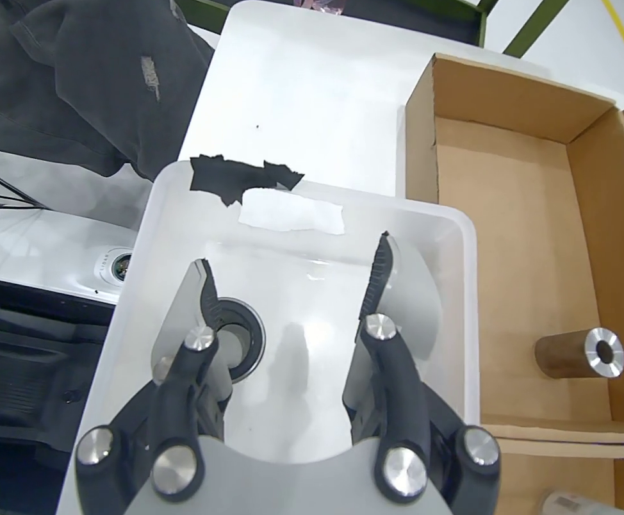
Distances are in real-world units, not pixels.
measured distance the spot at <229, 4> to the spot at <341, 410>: 782 mm
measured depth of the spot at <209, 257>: 265 mm
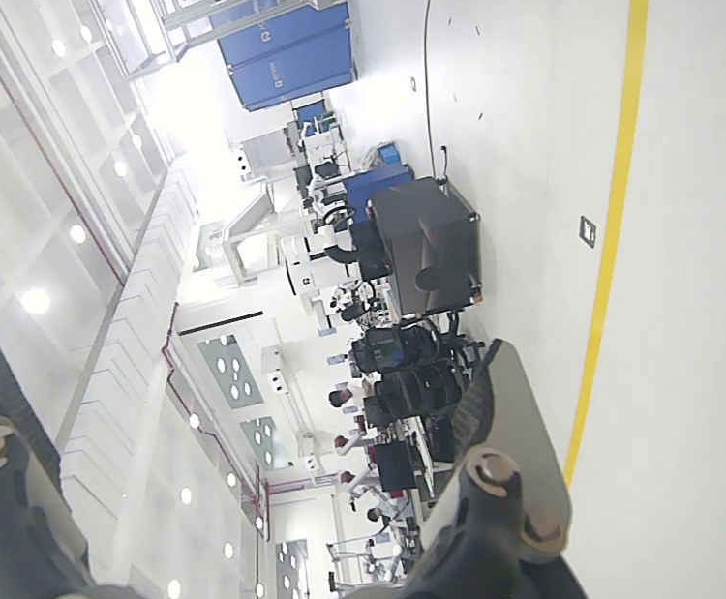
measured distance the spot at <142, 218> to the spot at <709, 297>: 6953 mm
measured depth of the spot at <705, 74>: 1200 mm
